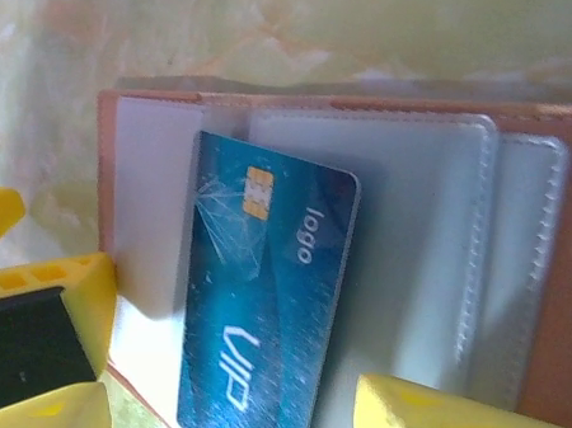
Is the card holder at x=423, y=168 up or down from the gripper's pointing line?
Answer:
up
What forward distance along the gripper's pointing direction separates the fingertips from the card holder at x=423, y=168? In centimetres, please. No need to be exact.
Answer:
~2 centimetres
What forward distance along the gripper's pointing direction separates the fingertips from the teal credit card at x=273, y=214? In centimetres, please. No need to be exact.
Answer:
~3 centimetres
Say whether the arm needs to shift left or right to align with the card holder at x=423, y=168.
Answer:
right
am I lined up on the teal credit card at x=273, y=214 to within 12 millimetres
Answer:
nope
